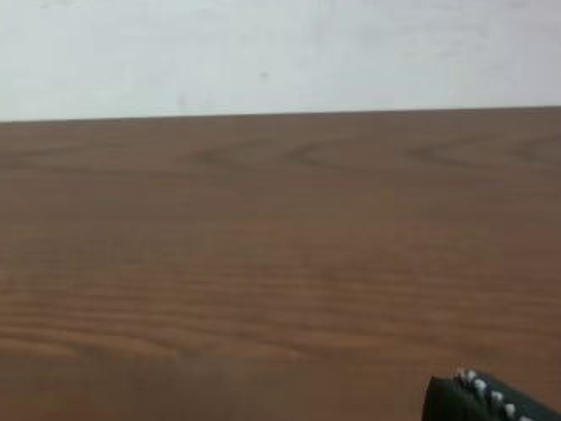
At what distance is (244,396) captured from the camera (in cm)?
29.6

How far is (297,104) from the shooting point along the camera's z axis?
61.4cm

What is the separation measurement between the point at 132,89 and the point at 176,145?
98 mm

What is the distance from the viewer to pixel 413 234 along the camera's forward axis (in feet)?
1.41

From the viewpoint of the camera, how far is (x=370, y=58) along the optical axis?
1.954 ft

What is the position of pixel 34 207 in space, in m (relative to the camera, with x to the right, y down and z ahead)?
(-0.208, -0.003, 0.443)

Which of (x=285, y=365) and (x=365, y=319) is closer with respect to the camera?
(x=285, y=365)

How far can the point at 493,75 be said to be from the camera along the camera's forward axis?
62.2cm

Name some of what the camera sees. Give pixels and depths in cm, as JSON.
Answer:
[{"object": "pale wall", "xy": [225, 2], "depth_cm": 54.9}]

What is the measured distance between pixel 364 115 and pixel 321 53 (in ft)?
0.27

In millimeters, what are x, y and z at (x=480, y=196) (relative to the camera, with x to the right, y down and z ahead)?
(157, -11, 480)

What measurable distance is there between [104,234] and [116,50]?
0.791 feet

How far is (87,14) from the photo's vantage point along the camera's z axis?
1.772 ft

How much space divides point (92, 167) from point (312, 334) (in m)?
0.28

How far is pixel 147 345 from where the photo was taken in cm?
32.1

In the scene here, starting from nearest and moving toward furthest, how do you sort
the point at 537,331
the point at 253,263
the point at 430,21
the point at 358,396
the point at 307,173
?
the point at 358,396, the point at 537,331, the point at 253,263, the point at 307,173, the point at 430,21

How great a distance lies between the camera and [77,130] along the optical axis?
572mm

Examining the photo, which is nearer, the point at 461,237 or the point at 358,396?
the point at 358,396
